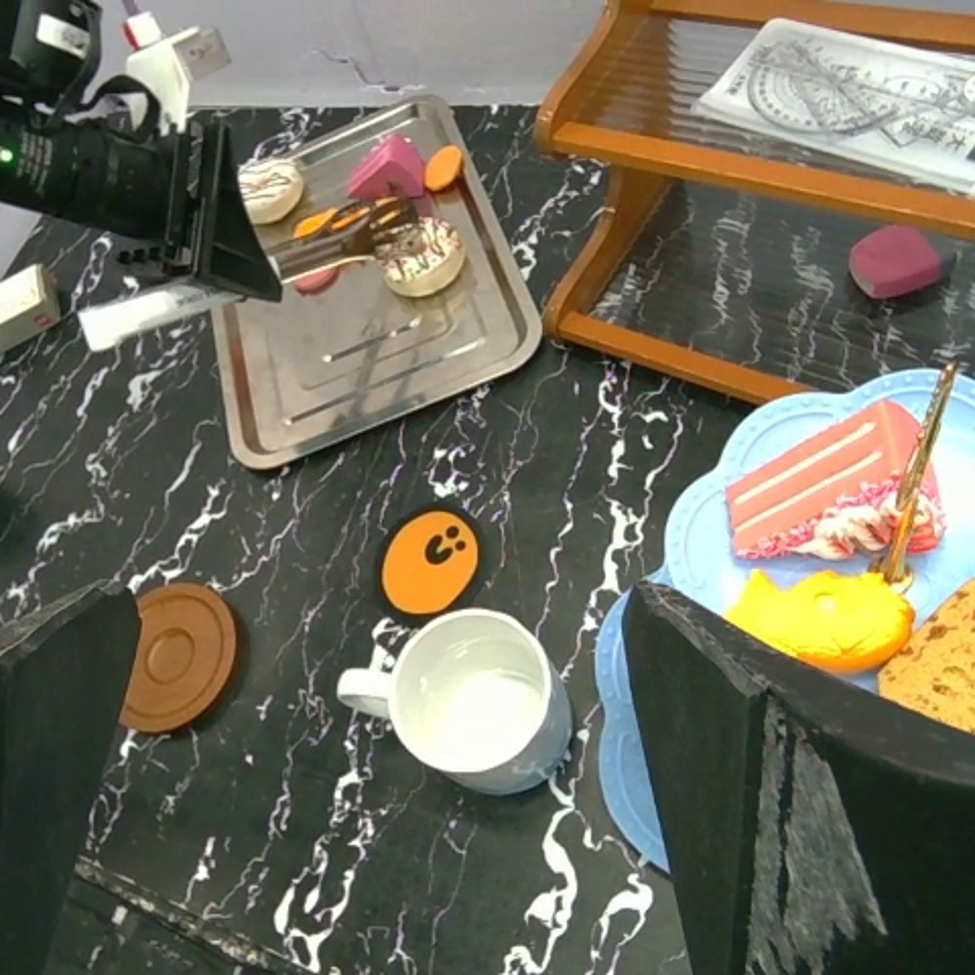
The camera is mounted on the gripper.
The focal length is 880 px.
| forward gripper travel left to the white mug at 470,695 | 15.5cm |
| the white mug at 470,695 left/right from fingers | right 3.9cm |
